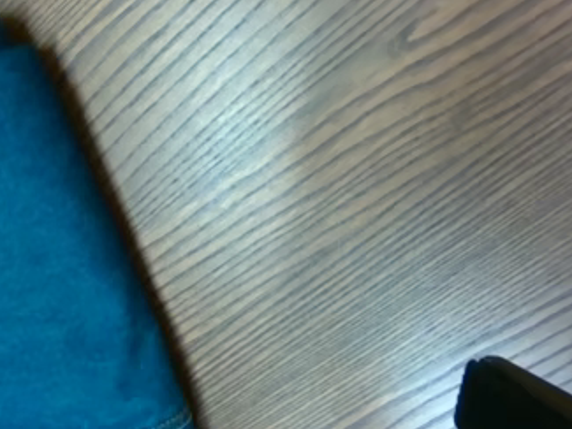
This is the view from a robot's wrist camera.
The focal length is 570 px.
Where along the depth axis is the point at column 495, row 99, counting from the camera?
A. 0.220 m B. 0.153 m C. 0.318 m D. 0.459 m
C
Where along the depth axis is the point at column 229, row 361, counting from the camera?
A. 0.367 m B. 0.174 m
A
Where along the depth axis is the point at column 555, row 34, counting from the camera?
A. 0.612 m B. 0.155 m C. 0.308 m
C
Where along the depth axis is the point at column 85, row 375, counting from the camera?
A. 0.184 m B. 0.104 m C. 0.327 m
C
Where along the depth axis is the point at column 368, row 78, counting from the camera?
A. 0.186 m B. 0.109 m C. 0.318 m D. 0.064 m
C
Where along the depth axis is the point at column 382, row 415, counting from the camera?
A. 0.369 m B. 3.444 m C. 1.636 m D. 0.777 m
A
